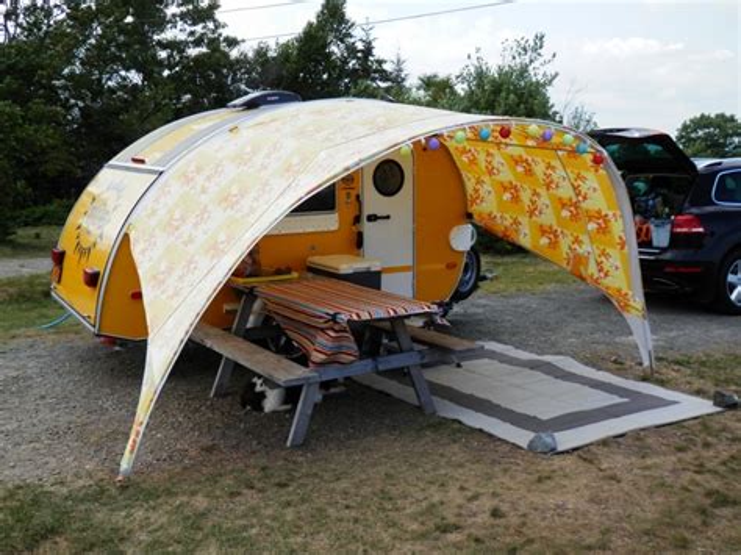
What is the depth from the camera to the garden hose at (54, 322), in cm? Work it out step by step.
Edge pixels: (41, 329), (71, 313)
Physical span across the line of sight ~ 37.9 cm
Span in the image = sqrt((71 - 41)**2 + (329 - 313)**2) = 34 px
Focal length ~ 830 px
Distance = focal length * physical span / span in the image = 830 * 37.9 / 34 = 925.2 cm
